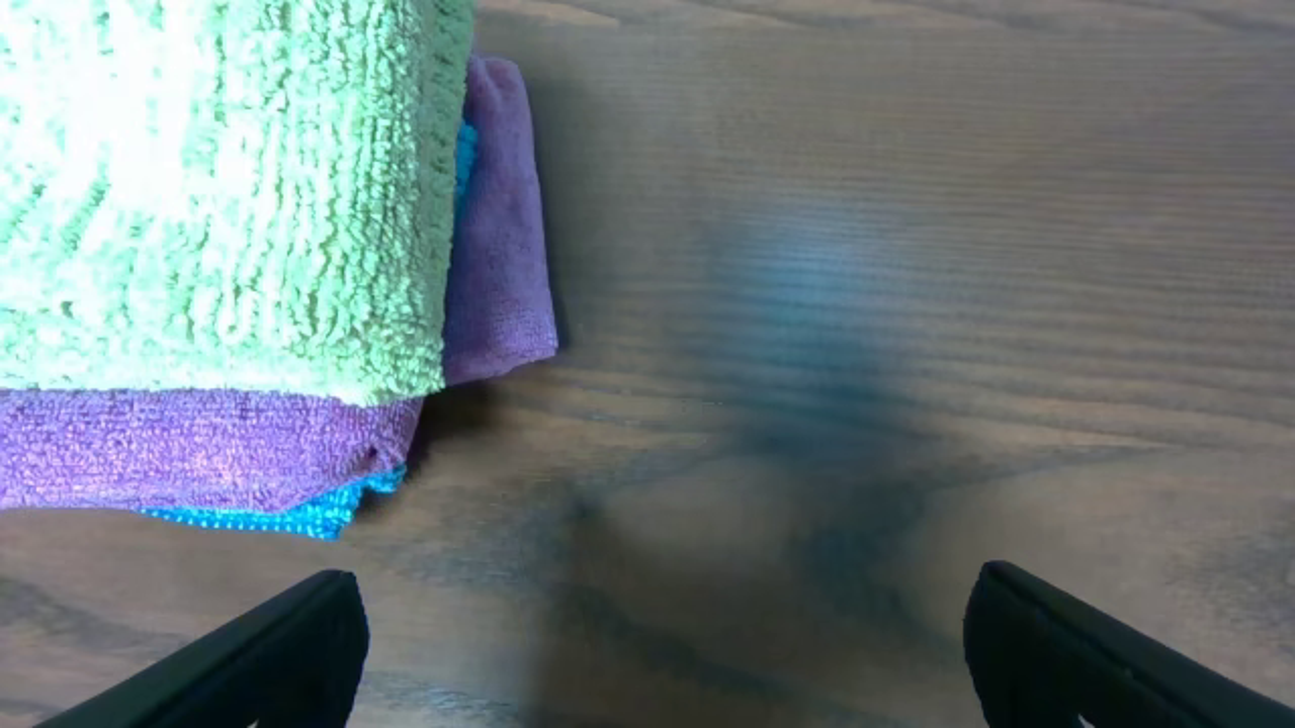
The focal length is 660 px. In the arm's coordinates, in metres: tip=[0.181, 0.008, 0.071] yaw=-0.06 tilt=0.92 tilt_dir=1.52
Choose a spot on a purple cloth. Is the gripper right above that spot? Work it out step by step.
Purple cloth: at (195, 447)
Going straight down, the gripper lands at: (650, 638)
Offset right in the picture: about -0.088 m
Offset up in the picture: about 0.028 m
Picture right, in the arm's axes = (cos(yaw), sin(yaw)) = (cos(-0.06), sin(-0.06)) = (0.998, -0.060)
Picture up, in the arm's axes = (-sin(yaw), cos(yaw)) = (0.060, 0.998)
Move = offset right * picture right + offset up * picture up = -0.088 * (0.998, -0.060) + 0.028 * (0.060, 0.998) = (-0.086, 0.033) m
Target = tip + move = (0.181, 0.008) + (-0.086, 0.033) = (0.095, 0.041) m
Distance to move = sqrt((-0.086)^2 + 0.033^2) = 0.092 m
Lined up (within 0.02 m)? 0.092 >= 0.02, so no
